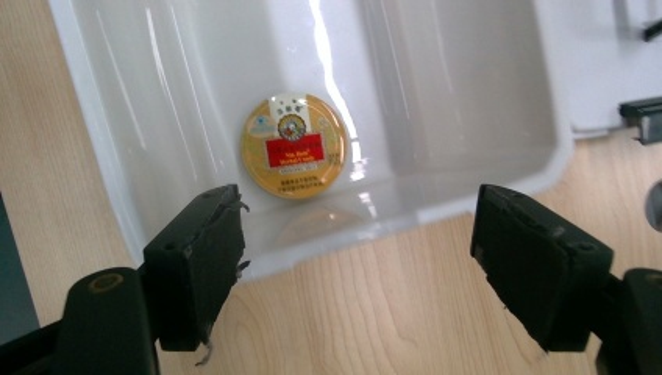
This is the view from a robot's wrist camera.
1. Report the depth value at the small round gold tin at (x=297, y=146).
approximately 23.1 cm
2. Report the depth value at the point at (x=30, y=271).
approximately 22.1 cm
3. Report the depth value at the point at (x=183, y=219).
approximately 7.5 cm
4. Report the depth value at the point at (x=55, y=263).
approximately 22.4 cm
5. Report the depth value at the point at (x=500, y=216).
approximately 8.6 cm
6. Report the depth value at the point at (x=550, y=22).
approximately 26.4 cm
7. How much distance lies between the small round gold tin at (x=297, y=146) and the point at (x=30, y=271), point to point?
approximately 19.4 cm
